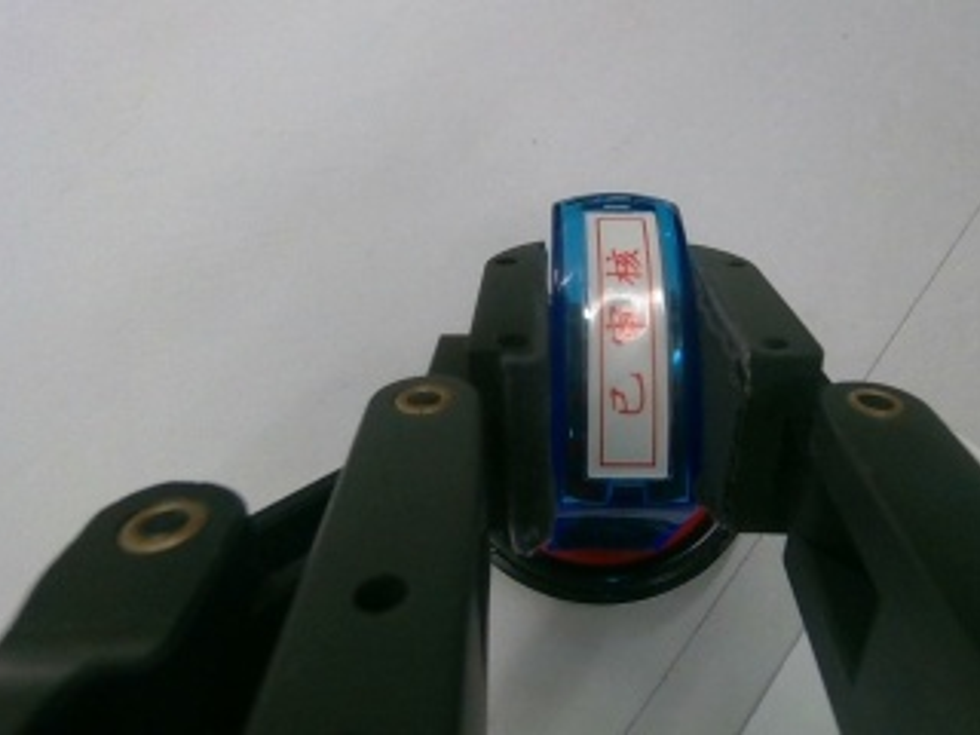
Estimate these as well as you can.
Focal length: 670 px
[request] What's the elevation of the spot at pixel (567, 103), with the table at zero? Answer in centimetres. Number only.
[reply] 0.0
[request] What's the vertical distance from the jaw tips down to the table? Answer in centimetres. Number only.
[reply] 4.8
